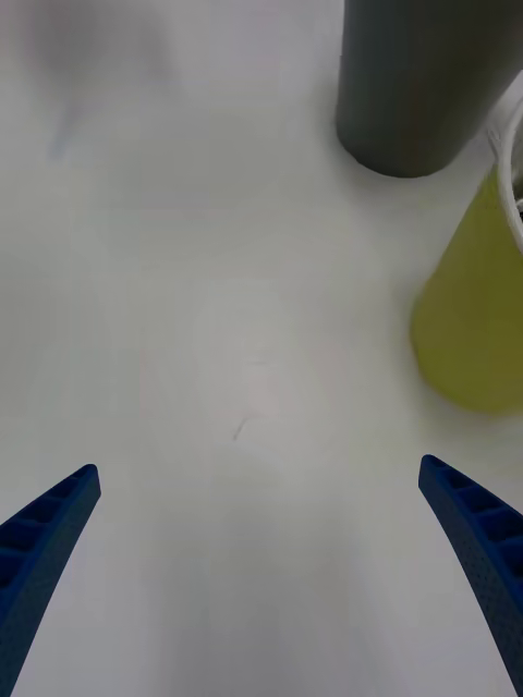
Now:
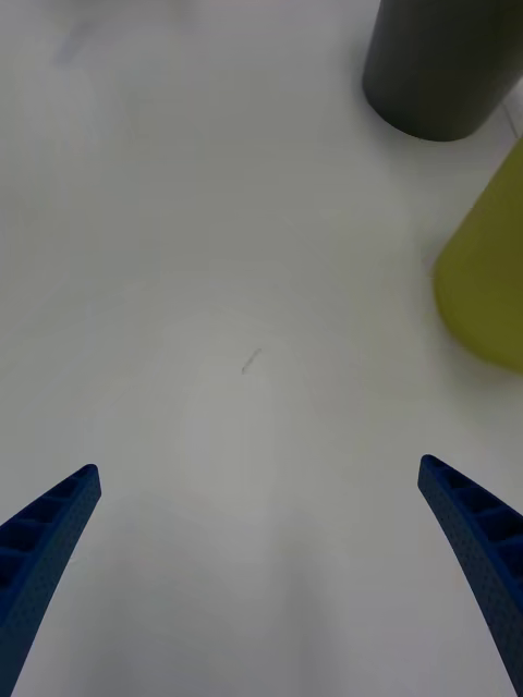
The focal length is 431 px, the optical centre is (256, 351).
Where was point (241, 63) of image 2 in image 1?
[216, 122]
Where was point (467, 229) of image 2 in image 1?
[424, 293]
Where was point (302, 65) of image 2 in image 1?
[275, 115]
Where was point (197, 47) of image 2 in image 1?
[174, 112]
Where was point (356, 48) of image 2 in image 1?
[329, 86]
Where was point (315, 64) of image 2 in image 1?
[288, 111]
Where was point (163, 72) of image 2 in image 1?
[144, 144]
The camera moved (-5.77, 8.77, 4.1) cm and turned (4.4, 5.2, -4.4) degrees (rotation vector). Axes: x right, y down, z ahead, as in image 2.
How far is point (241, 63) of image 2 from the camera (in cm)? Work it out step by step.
Match in image 1: (216, 122)
Lens distortion: too large to triangulate
Depth by eye ≈ 47.9 cm
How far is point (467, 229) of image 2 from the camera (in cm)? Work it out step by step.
Match in image 1: (424, 293)
Lens distortion: small
With the camera's turn undone = (424, 293) rotated by (-4.4, -5.2, 4.4) degrees = (382, 339)
Shift in y = 339 − 229 = 110 px
Pixels from centre = 339 − 351 = -12 px
Depth = (focal length × move down − pixels from centre × move ahead) ÷ shift = (431 × 8.77 − (-12) × 4.1) ÷ 110 = (3779.87 − (-49.2)) ÷ 110 = 3829.07 ÷ 110 = 34.8 cm
